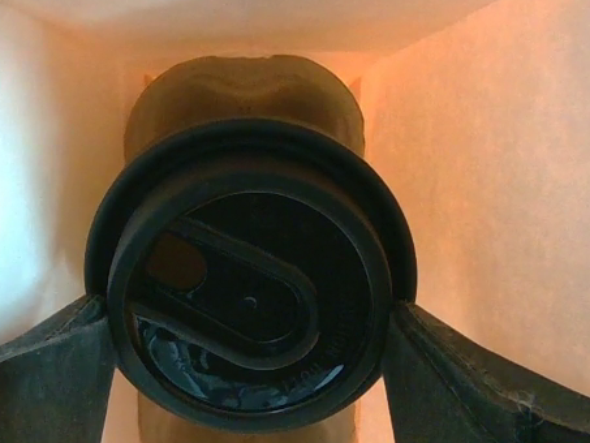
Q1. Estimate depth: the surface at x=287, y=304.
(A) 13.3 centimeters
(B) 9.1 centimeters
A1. A

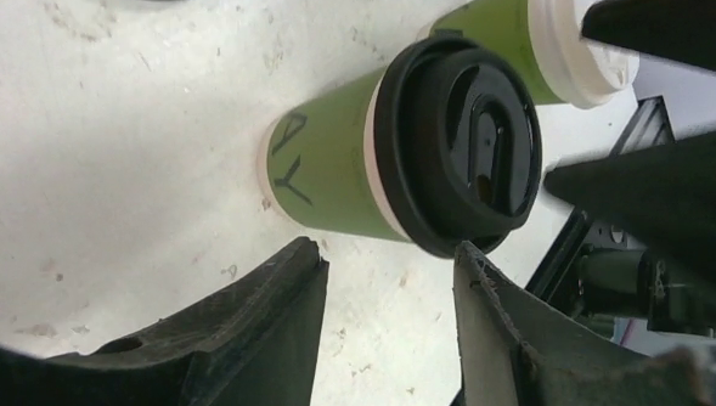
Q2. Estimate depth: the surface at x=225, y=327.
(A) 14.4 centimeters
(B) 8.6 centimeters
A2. B

